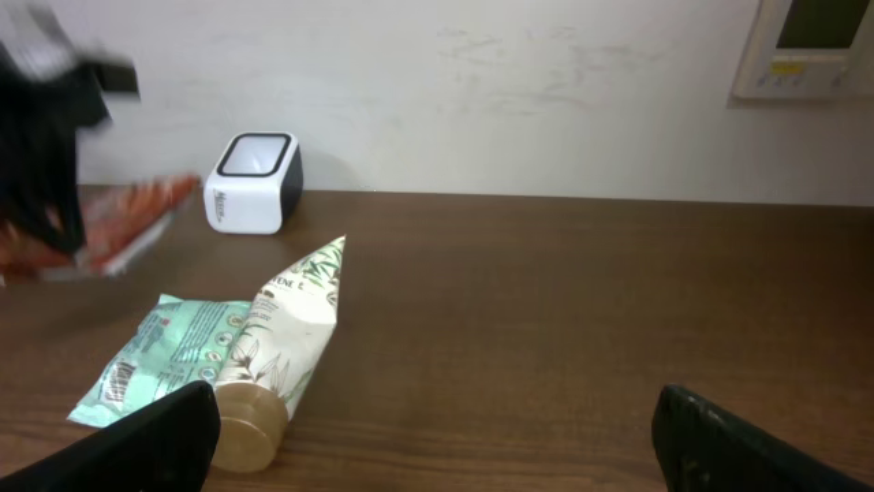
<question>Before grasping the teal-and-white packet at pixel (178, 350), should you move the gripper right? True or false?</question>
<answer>false</answer>
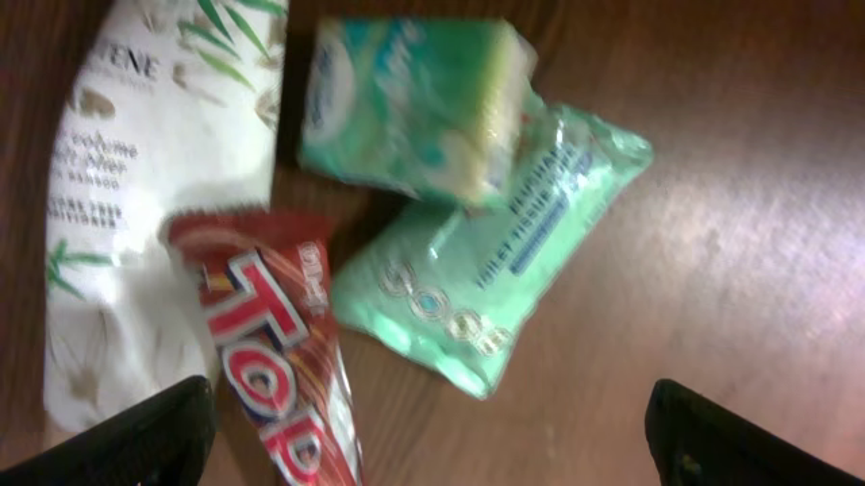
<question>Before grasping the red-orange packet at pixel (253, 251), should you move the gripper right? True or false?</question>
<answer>false</answer>
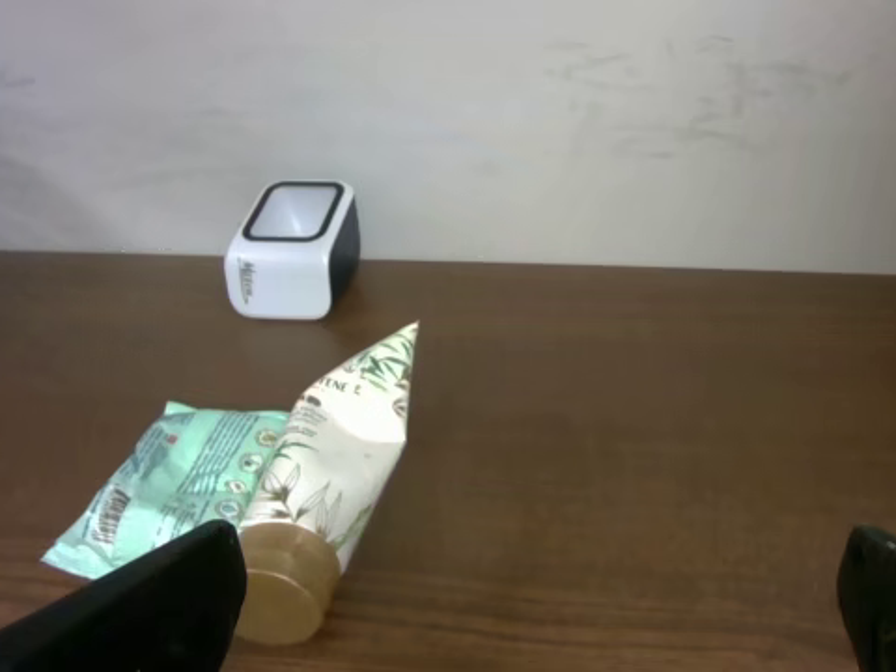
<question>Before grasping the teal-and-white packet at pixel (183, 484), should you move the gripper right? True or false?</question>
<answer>false</answer>
